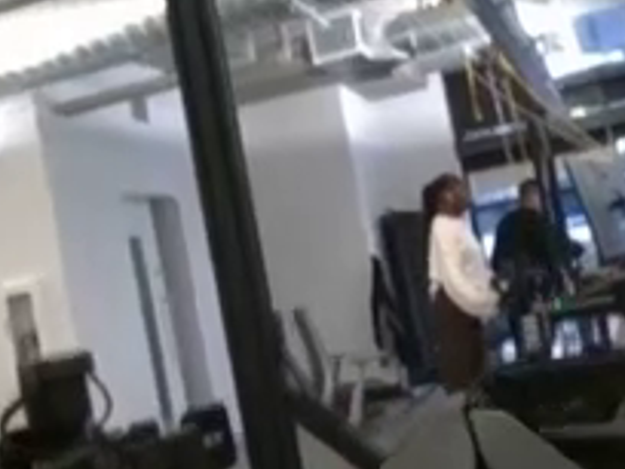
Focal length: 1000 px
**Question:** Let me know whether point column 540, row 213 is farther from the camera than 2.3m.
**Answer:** Yes.

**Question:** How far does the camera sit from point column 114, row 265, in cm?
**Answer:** It's roughly 541.3cm from the lens.

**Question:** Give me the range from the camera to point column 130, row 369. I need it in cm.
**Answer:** Estimated at 535.6cm.

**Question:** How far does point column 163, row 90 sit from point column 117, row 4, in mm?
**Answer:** roughly 858mm

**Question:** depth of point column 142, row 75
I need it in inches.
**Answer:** 207.7in, roughly.

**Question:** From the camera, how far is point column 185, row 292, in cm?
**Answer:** Its depth is about 552.7cm.

